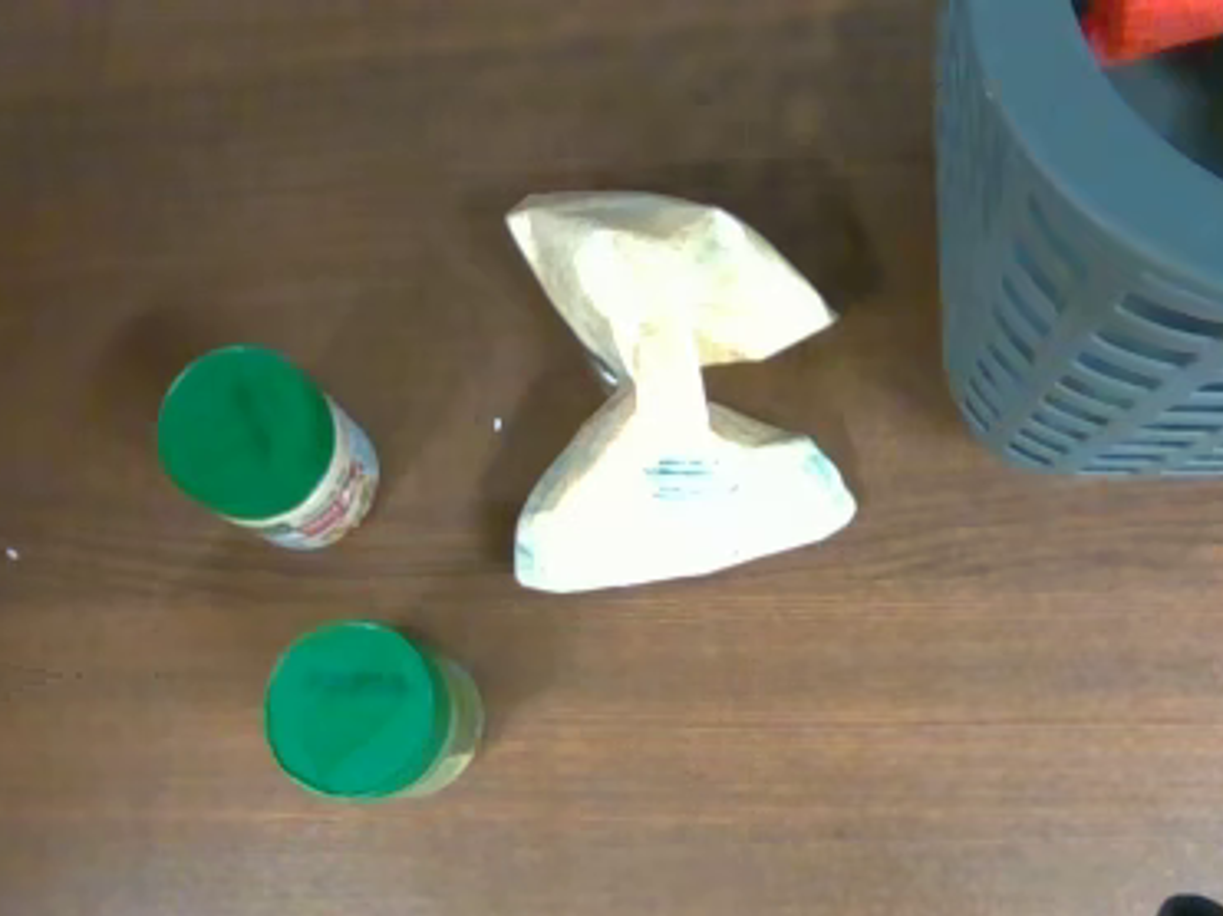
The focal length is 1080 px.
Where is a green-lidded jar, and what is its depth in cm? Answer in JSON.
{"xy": [370, 696], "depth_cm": 39.0}
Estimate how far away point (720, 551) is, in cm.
44.3
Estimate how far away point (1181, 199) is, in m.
0.182
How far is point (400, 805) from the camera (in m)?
0.467
